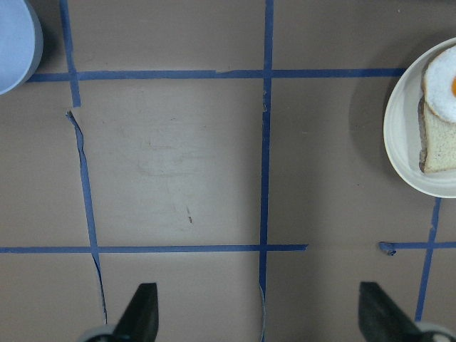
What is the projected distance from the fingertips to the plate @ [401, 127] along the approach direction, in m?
approximately 0.268 m
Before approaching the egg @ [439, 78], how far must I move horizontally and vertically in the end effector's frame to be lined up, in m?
0.229 m right, 0.140 m up
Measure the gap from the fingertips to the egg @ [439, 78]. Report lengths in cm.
approximately 36.1 cm
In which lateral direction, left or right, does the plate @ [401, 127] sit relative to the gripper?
right
